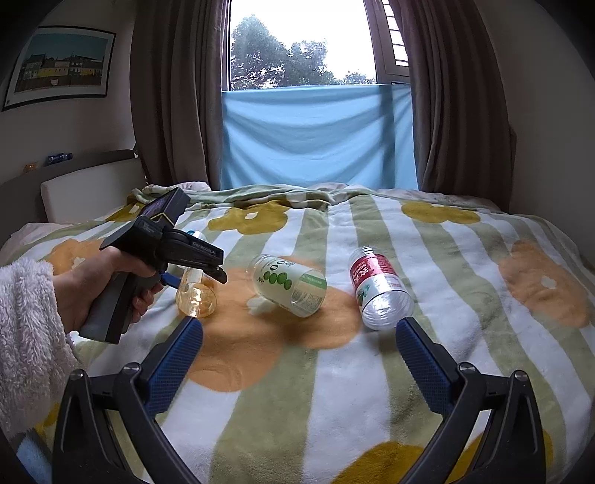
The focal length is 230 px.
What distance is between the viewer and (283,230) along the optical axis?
1.883 feet

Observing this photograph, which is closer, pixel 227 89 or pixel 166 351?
pixel 166 351

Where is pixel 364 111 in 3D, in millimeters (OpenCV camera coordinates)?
(357, -751, 1005)

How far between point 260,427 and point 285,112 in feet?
4.150

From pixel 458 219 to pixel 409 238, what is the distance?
185 mm

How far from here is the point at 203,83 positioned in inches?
33.81

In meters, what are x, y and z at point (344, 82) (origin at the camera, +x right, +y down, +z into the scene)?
(0.259, -0.934, 0.978)

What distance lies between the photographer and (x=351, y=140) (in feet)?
3.546

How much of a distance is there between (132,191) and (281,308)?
2.938ft

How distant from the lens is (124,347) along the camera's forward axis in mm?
222

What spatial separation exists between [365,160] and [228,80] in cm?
92.3

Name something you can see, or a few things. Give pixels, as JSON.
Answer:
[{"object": "clear green-labelled cup", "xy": [290, 285]}]

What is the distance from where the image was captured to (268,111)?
1.051m

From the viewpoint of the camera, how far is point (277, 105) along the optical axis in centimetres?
103.6

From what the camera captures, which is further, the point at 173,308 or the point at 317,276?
the point at 173,308

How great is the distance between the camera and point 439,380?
0.207 feet

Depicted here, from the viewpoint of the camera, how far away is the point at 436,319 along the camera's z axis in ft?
0.822

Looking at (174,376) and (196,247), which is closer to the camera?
(174,376)
